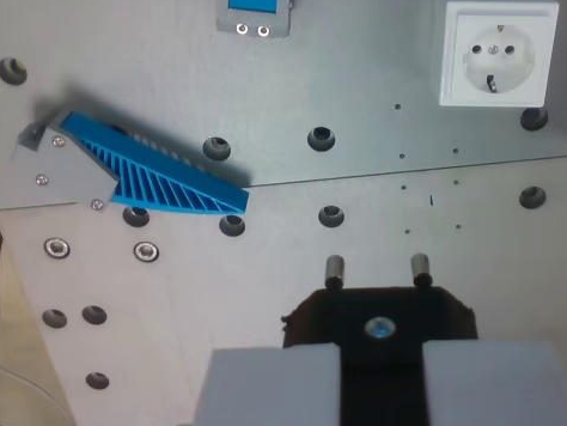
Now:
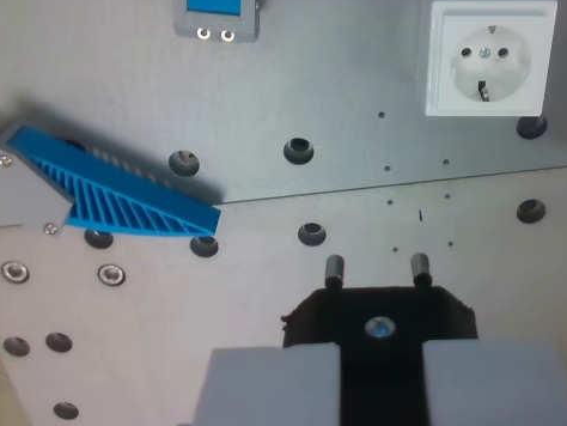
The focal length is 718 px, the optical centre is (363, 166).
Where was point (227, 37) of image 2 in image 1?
[263, 32]
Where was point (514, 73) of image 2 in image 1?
[520, 68]
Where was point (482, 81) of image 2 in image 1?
[490, 75]
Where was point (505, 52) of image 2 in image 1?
[511, 49]
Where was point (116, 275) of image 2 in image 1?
[150, 252]
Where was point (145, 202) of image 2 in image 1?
[183, 182]
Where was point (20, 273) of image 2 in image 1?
[62, 249]
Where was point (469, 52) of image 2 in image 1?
[479, 48]
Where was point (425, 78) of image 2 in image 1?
[439, 71]
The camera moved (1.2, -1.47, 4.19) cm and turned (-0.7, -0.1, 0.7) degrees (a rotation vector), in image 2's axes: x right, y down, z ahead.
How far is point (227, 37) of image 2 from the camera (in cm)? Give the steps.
In image 1: (263, 32)
Lens distortion: small
Without the rotation = (263, 32) rotated by (0.7, 0.1, -0.7) degrees = (262, 24)
Parallax in x = 262 - 227 = 35 px
Pixels from centre = 262 - 363 = -101 px
Depth = (focal length · move right - pixels from centre · move ahead) / parallax = (718 · 1.2 - (-101) · 4.19) / 35 = (861.6 - (-423.19)) / 35 = 1284.79 / 35 = 36.7 cm
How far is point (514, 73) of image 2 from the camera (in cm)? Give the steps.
In image 1: (520, 68)
Lens distortion: small
Without the rotation = (520, 68) rotated by (0.7, 0.1, -0.7) degrees = (520, 57)
Parallax in y = 57 - 73 = -16 px
Pixels from centre = 57 - 166 = -109 px
Depth = (focal length · move down - pixels from centre · move ahead) / parallax = (718 · (-1.47) - (-109) · 4.19) / (-16) = (-1055.46 - (-456.71)) / (-16) = -598.75 / (-16) = 37.4 cm
